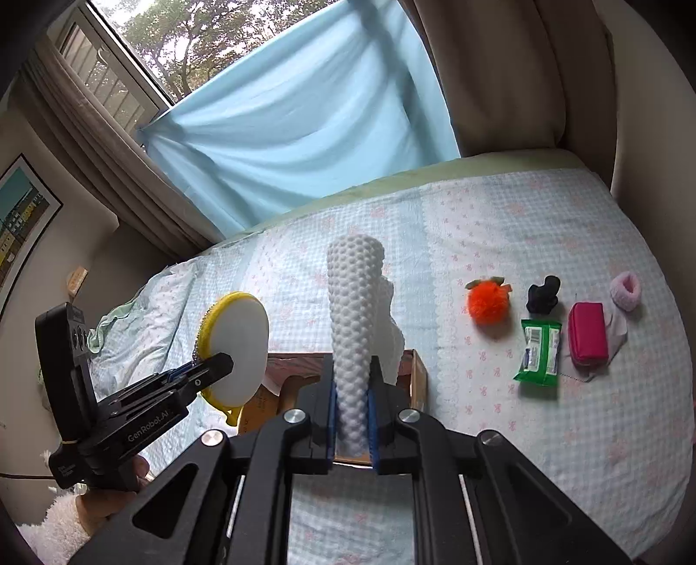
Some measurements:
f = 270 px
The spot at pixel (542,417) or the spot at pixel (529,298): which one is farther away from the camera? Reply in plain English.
In terms of distance to the camera, between the spot at pixel (542,417) and the spot at pixel (529,298) the larger belongs to the spot at pixel (529,298).
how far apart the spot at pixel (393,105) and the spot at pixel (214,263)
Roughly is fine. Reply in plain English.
Straight-line distance, the spot at pixel (393,105) to the spot at pixel (214,263): 0.88 metres.
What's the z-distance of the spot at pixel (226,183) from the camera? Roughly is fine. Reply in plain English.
The depth of the spot at pixel (226,183) is 1.06 metres.
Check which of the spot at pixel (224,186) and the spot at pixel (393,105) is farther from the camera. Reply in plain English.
Of the two, the spot at pixel (224,186) and the spot at pixel (393,105), the farther is the spot at pixel (224,186).
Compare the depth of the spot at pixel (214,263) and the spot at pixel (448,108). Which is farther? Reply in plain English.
Of the spot at pixel (214,263) and the spot at pixel (448,108), the one sitting further away is the spot at pixel (214,263).
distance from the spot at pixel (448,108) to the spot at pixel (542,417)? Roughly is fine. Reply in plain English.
A straight line from the spot at pixel (448,108) to the spot at pixel (542,417) would be 0.75 metres long.
